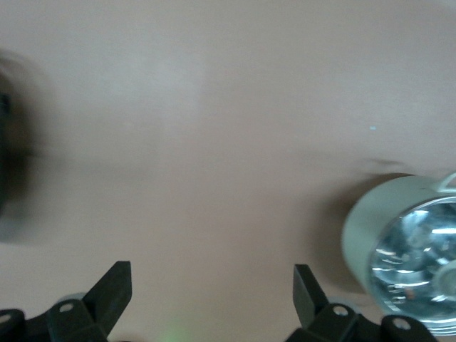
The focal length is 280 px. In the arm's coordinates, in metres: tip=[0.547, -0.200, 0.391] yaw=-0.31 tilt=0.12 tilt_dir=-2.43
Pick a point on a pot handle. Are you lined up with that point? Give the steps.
Pot handle: at (440, 187)
Going straight down, the gripper lands at: (237, 168)
Gap right in the image ≈ 0.317 m
Gap up in the image ≈ -0.012 m
Image right, in the arm's axes = (cos(yaw), sin(yaw)) = (cos(-0.31), sin(-0.31)) = (0.952, -0.305)
Image up, in the arm's axes = (-sin(yaw), cos(yaw)) = (0.305, 0.952)
Move = gap right × image right + gap up × image up = 0.317 × (0.952, -0.305) + (-0.012) × (0.305, 0.952) = (0.298, -0.108) m
Target = tip + move = (0.547, -0.200) + (0.298, -0.108) = (0.845, -0.308) m
Distance to move = √(0.298² + (-0.108)²) = 0.317 m
Lined up (within 0.02 m)? 0.317 ≥ 0.02, so no
